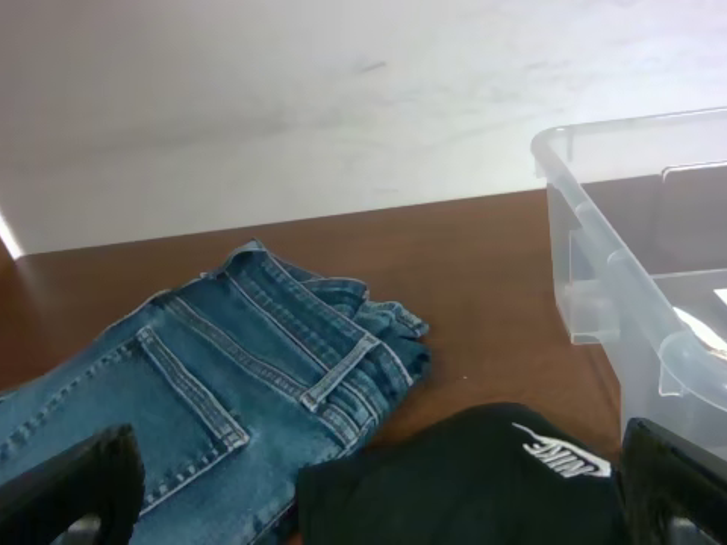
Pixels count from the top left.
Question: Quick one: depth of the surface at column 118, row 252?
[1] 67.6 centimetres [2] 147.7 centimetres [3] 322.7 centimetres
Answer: [1] 67.6 centimetres

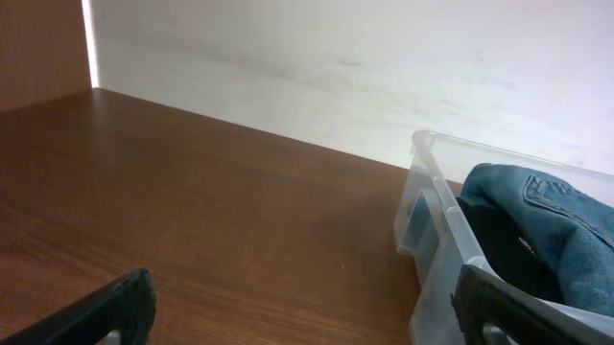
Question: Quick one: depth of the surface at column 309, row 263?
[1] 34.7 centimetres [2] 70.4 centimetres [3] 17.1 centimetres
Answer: [1] 34.7 centimetres

